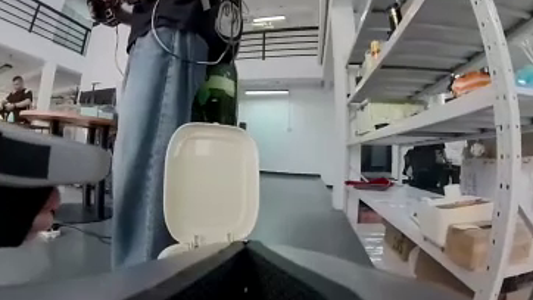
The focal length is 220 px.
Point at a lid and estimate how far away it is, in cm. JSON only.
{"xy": [211, 184], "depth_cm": 42.4}
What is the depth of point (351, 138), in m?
1.844
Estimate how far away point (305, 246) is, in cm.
123.9
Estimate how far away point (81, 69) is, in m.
4.794
